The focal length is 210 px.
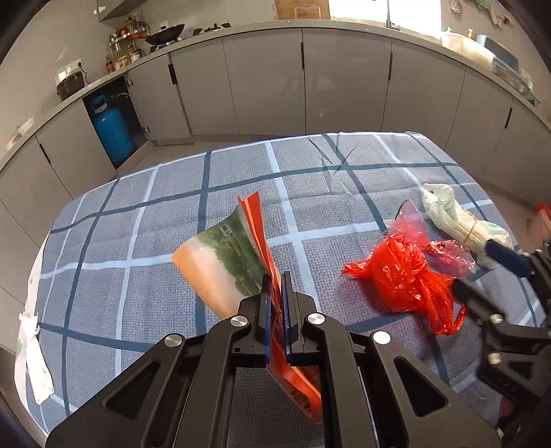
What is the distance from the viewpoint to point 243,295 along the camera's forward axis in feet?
0.372

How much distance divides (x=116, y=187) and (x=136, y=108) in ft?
4.766

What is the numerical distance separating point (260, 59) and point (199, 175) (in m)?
0.948

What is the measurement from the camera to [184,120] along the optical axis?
49.46 inches

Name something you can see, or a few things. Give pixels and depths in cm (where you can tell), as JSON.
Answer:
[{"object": "blue gas cylinder", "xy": [110, 134], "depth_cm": 113.7}, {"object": "checked tablecloth", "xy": [138, 214], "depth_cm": 27.5}, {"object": "red bag", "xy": [399, 276], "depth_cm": 14.0}, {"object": "white cloth", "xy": [31, 358]}, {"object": "orange food packet", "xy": [227, 255], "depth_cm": 11.8}]

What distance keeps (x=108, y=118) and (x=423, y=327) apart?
1.879 metres

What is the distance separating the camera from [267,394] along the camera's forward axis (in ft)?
0.431

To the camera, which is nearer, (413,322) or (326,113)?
(413,322)

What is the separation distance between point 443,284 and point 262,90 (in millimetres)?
1187

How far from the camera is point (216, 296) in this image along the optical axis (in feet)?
0.372

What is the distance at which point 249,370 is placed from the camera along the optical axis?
146 mm

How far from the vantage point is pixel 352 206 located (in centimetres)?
24.4

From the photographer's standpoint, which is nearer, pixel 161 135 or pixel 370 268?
pixel 370 268

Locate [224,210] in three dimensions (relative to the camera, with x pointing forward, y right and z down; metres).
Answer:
(0.261, -0.061, -0.020)

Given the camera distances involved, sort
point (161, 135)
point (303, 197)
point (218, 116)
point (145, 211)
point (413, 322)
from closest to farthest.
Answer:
point (413, 322)
point (303, 197)
point (145, 211)
point (218, 116)
point (161, 135)

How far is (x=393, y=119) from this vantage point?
2.925 ft

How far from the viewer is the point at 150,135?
1.425m

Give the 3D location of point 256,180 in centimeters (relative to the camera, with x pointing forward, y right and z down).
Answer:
(28.9, -2.3, -6.4)
